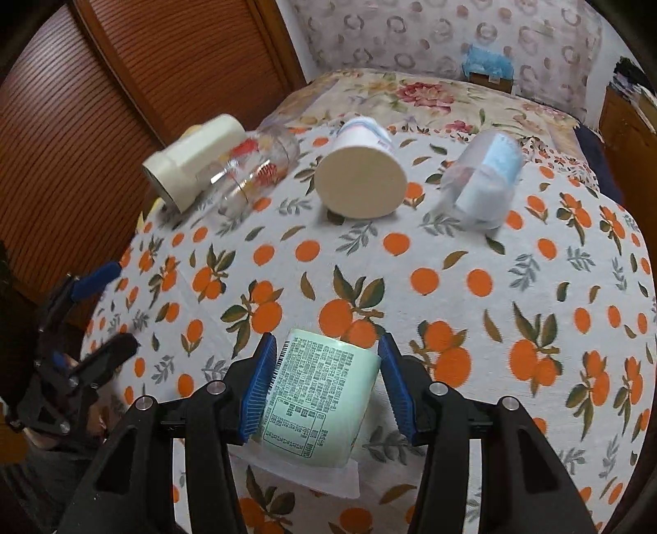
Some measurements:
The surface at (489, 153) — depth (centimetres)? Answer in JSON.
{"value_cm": 14.1}
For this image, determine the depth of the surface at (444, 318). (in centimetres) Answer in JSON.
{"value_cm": 15.4}
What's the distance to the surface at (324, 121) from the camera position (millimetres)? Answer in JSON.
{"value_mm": 781}
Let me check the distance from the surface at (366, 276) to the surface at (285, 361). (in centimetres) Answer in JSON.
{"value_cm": 10.2}
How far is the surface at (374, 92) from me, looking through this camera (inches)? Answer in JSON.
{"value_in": 34.9}
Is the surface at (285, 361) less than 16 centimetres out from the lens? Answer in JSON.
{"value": true}
